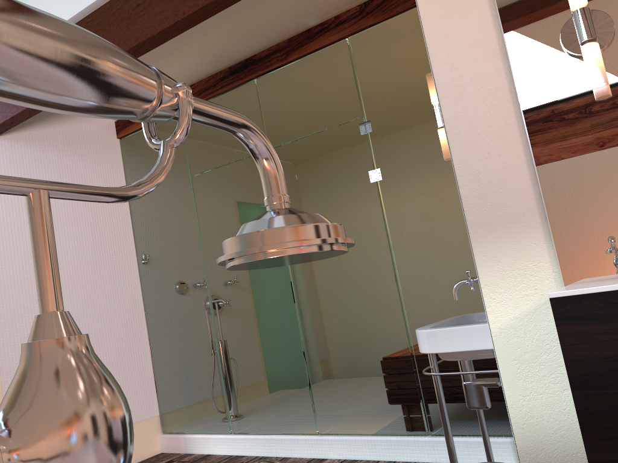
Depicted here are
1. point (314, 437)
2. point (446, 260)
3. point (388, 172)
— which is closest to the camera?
point (446, 260)

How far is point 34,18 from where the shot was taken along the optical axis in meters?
0.17

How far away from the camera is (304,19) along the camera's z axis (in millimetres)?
3136

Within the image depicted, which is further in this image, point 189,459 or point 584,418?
point 189,459

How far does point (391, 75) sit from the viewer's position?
2.93 m

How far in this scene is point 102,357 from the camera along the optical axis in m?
3.62

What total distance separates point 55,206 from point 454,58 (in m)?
2.86

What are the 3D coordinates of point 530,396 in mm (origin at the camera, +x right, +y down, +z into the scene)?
(641, 417, 1551)

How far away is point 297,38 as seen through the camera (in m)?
3.26

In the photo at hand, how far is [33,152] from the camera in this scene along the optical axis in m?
3.52

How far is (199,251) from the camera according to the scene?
3.67 metres

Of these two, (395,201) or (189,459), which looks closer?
(395,201)

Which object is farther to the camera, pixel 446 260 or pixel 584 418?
pixel 446 260

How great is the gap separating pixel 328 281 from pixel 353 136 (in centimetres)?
84

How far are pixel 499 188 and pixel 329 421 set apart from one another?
2.01 m

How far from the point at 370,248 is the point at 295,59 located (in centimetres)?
127

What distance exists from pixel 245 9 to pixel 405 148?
117 cm

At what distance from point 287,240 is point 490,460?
238 centimetres

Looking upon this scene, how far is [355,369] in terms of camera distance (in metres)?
3.04

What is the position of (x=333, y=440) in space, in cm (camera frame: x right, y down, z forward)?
(14, 109, 311)

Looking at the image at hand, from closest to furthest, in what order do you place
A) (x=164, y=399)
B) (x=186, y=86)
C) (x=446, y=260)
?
(x=186, y=86), (x=446, y=260), (x=164, y=399)

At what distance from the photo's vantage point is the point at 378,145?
2956 mm

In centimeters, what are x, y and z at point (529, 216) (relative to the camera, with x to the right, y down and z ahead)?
(64, -10, 154)
